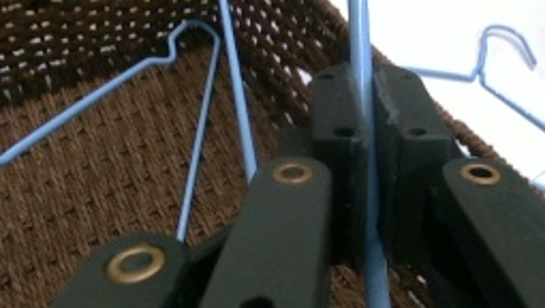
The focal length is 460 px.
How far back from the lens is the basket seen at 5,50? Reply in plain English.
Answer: Along the camera's viewing axis, the basket seen at 5,50 is 0.317 m out.
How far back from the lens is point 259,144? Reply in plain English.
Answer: Along the camera's viewing axis, point 259,144 is 0.330 m out.
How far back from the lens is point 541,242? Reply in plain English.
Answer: Along the camera's viewing axis, point 541,242 is 0.059 m out.
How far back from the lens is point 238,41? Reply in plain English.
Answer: Along the camera's viewing axis, point 238,41 is 0.361 m out.
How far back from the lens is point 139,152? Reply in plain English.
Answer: Along the camera's viewing axis, point 139,152 is 0.314 m out.
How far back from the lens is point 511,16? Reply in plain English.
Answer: Along the camera's viewing axis, point 511,16 is 0.493 m out.
